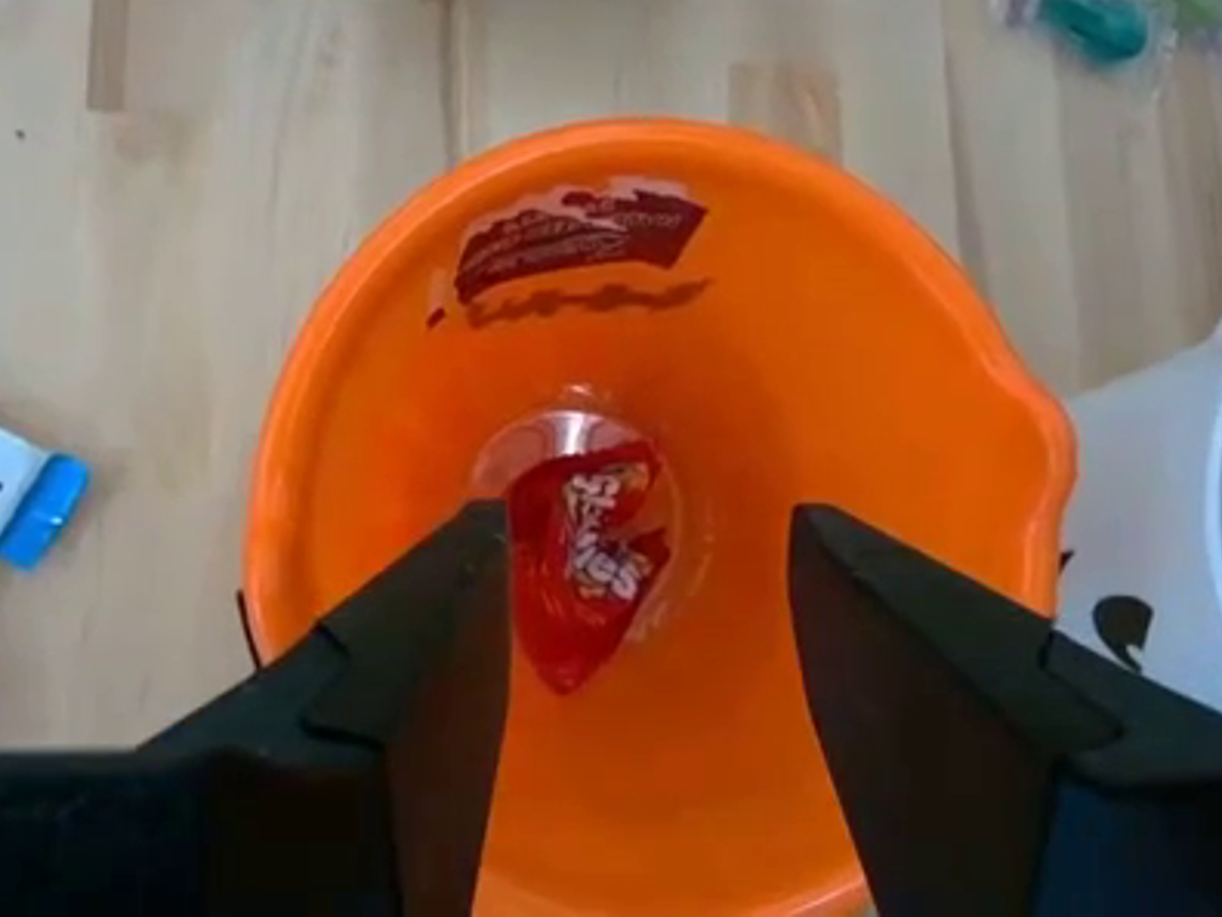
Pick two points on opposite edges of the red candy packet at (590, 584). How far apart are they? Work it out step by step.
True size ≈ 6.5 cm
Opposite edges: (583, 454), (595, 667)
Apparent size = √((595 − 583)² + (667 − 454)²) = 213 px
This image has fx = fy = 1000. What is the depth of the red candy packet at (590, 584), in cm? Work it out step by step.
Depth = focal length × true size ÷ apparent size = 1000 × 6.5 ÷ 213 = 30.5 cm
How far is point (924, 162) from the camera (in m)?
0.372
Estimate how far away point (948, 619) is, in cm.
7.7
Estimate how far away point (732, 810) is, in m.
0.228
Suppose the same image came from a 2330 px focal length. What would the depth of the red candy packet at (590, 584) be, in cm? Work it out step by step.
Depth = focal length × true size ÷ apparent size = 2330 × 6.5 ÷ 213 = 71.1 cm
